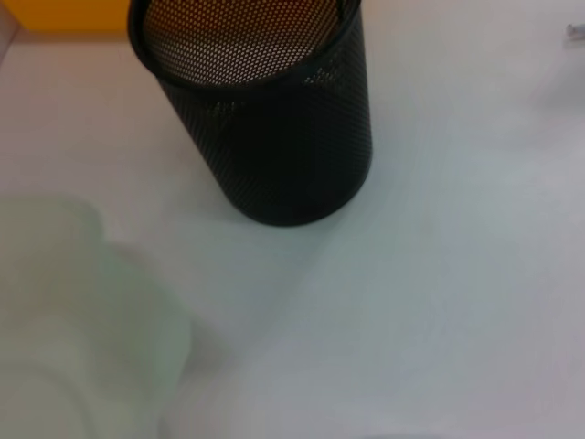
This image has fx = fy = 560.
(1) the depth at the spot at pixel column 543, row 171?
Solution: The spot at pixel column 543, row 171 appears at a camera distance of 0.25 m.
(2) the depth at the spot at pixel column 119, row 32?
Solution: The spot at pixel column 119, row 32 appears at a camera distance of 0.35 m.
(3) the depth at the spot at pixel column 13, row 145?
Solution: The spot at pixel column 13, row 145 appears at a camera distance of 0.32 m.
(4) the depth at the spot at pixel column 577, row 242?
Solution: The spot at pixel column 577, row 242 appears at a camera distance of 0.24 m.
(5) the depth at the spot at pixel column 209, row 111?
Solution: The spot at pixel column 209, row 111 appears at a camera distance of 0.19 m.
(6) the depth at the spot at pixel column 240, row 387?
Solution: The spot at pixel column 240, row 387 appears at a camera distance of 0.24 m.
